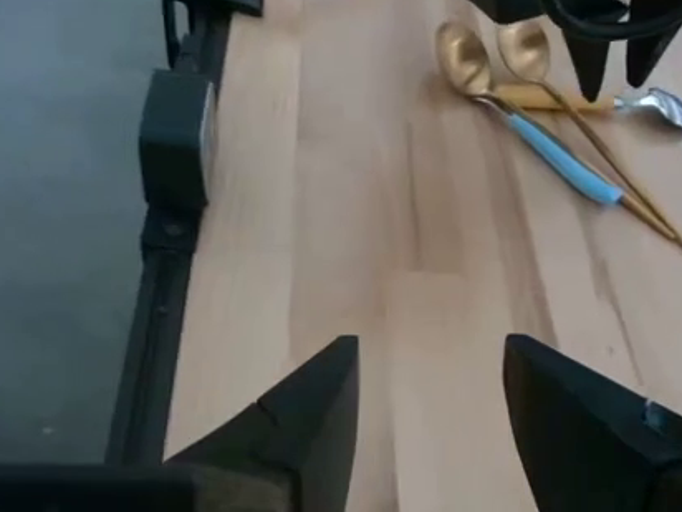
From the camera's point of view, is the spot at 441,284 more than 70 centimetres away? no
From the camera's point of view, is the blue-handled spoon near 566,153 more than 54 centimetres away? no
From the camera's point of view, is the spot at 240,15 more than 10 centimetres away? yes
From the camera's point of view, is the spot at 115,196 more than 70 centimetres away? yes
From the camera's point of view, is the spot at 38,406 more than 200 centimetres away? no
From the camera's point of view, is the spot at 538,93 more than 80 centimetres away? no
